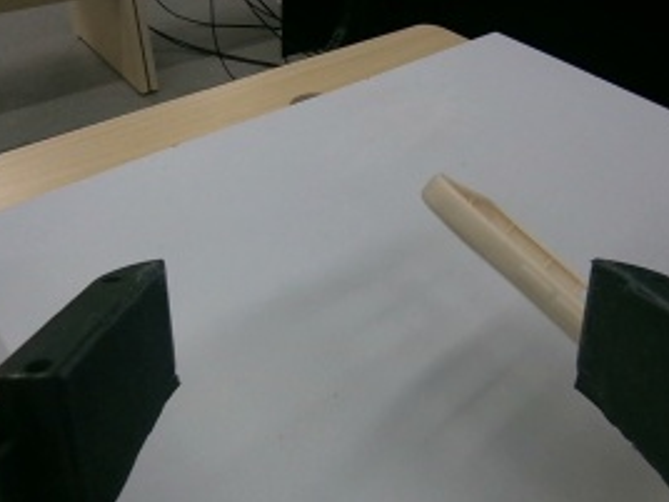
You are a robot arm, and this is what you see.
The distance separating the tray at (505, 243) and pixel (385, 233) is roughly 17.4 centimetres.
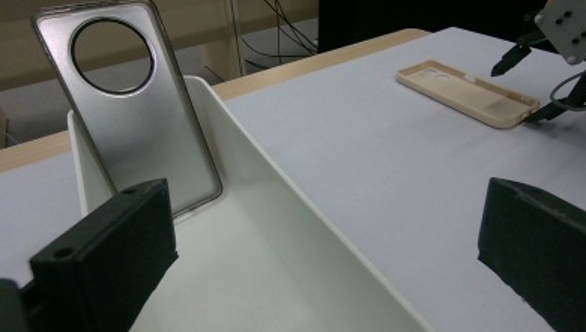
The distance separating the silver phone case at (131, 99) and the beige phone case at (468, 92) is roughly 39.7 centimetres.
